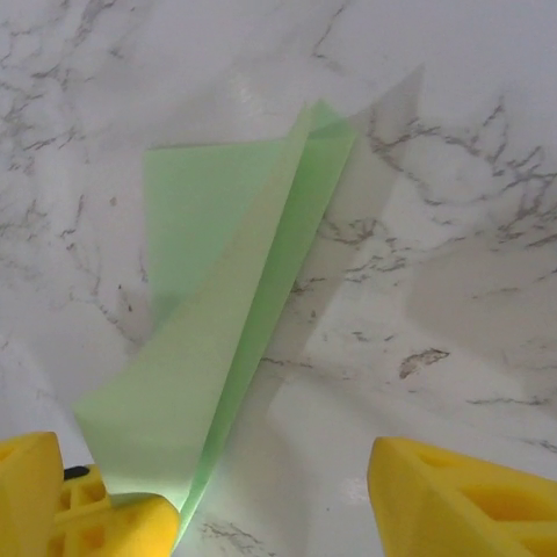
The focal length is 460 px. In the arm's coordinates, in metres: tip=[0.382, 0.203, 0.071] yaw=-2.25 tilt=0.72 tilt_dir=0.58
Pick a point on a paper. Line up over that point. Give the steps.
Paper: at (234, 211)
Where the gripper would land: (340, 370)
Error right in the picture ~ -0.039 m
Error up in the picture ~ 0.045 m
Picture right, in the arm's axes = (cos(yaw), sin(yaw)) = (cos(-2.25), sin(-2.25)) = (-0.628, -0.778)
Picture up, in the arm's axes = (-sin(yaw), cos(yaw)) = (0.778, -0.628)
Move = error right * picture right + error up * picture up = -0.039 * (-0.628, -0.778) + 0.045 * (0.778, -0.628) = (0.060, 0.002) m
Goal = tip + move = (0.382, 0.203) + (0.060, 0.002) = (0.442, 0.205) m
Length of the move = sqrt(0.060**2 + 0.002**2) = 0.060 m
Already lined up (within 0.02 m)? 0.060 >= 0.02, so no
